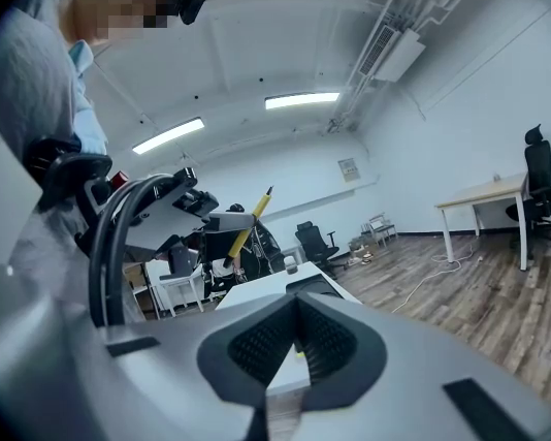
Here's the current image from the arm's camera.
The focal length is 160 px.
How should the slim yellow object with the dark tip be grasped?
Gently around its middle, avoiding the tip.
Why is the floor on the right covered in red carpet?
It isn't carpeted in red; the floor has a brownish-grey wood-plank look.
So how far away from us is the surface at (x=308, y=266) in this picture? Give it in m.
about 1.01 m
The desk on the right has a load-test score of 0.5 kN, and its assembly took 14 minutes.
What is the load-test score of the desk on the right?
The desk's load-test score is 0.5 kN.
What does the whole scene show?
A gripper with dark, textured jaws looks out over a bright room with white walls, ceiling lights and wood-look flooring. A person stands on the left beside some mechanical equipment with black cables. Tables and chairs are spread around the room.
Estimate depth: the point near (x=263, y=203). Give it in m.
about 0.25 m
